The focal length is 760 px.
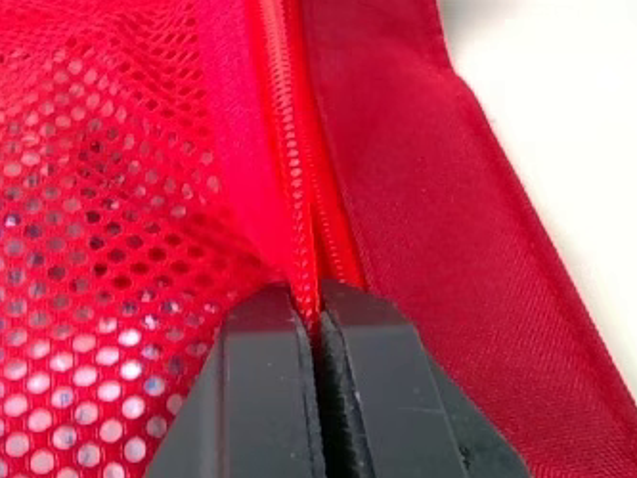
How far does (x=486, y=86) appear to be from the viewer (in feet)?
0.54

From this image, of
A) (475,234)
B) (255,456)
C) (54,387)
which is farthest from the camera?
(475,234)

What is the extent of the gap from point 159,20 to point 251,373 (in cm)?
10.2

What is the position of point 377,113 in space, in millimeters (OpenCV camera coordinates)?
(11, -24, 143)

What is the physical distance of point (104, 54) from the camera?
0.14 m

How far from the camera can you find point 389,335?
0.248ft

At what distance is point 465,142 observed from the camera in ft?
0.47

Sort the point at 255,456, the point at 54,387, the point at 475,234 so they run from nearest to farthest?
the point at 255,456 → the point at 54,387 → the point at 475,234

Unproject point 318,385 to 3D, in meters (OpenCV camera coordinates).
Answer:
(0.000, 0.015, 0.077)

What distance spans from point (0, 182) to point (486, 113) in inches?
3.77

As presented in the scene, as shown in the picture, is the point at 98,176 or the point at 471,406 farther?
the point at 98,176

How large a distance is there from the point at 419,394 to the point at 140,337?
0.05m

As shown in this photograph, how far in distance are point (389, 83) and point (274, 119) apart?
4.3 centimetres

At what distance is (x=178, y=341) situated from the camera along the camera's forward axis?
0.329 feet

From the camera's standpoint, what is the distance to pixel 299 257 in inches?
3.77

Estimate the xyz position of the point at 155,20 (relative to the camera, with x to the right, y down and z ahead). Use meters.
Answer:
(-0.033, -0.045, 0.150)

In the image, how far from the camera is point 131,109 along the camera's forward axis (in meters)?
0.13

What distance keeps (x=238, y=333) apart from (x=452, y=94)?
0.09 m

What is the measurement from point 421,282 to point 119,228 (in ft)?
0.16

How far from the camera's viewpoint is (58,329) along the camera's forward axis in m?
0.10

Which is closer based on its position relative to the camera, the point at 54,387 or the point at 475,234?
the point at 54,387

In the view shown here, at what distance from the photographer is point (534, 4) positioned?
17.8cm
